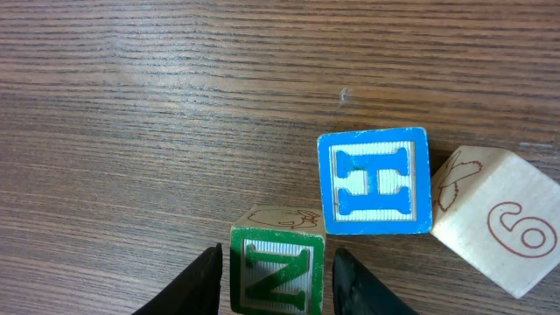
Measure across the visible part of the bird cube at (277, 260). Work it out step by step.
Real size: about 2.9 cm
Edges: (231, 259), (323, 262)
Apparent size = sqrt((323 - 231)^2 + (262 - 259)^2) = 92 px
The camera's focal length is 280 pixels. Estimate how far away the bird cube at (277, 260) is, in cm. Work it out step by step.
Distance = focal length * real size / apparent size = 280 * 2.9 / 92 = 8.8 cm
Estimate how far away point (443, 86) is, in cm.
10.2
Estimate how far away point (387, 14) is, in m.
0.104
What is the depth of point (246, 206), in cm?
12.0
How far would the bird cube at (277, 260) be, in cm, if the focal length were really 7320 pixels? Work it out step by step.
Distance = focal length * real size / apparent size = 7320 * 2.9 / 92 = 230.7 cm
